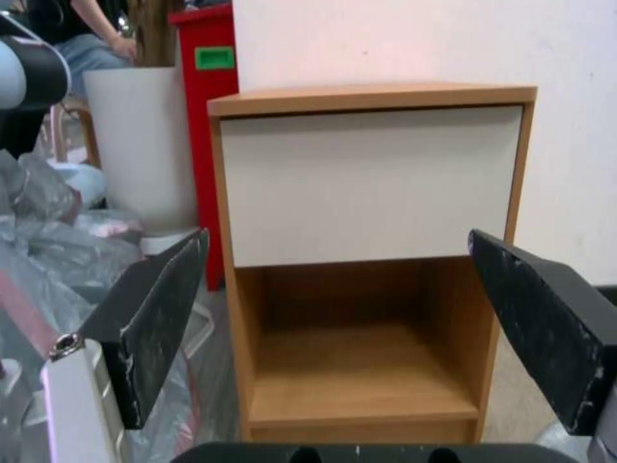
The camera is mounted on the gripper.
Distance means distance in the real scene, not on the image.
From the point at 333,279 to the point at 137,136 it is 663 mm.
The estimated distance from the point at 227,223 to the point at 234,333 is 131 mm.
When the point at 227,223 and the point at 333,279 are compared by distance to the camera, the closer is the point at 227,223.
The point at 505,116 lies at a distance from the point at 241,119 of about 304 mm.
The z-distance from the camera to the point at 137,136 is 927 mm.
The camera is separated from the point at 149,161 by 955 mm.
